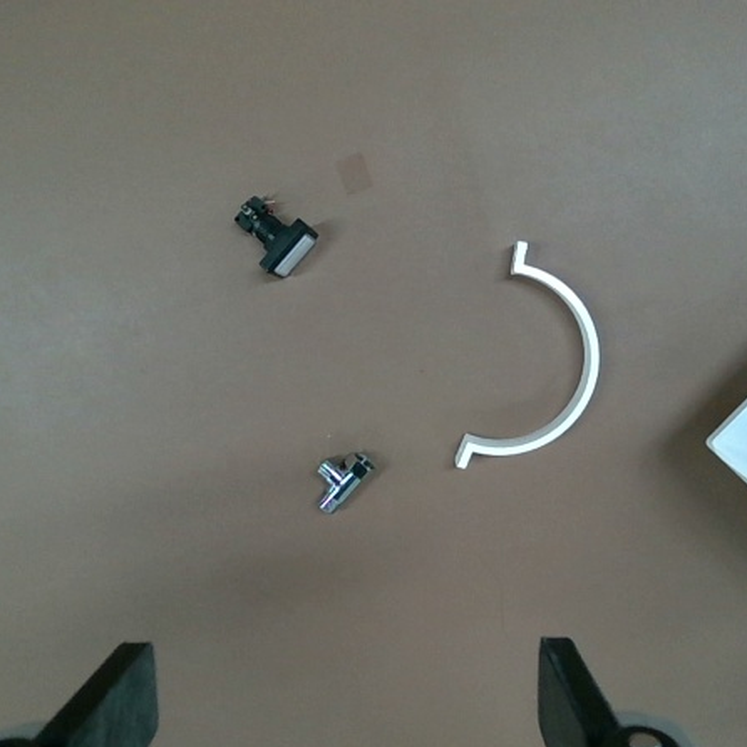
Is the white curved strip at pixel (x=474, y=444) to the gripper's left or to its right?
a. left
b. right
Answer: b.
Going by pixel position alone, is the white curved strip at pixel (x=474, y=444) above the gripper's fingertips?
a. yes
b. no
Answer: a.
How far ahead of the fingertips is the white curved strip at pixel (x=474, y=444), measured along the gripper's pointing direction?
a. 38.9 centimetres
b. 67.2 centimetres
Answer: a.
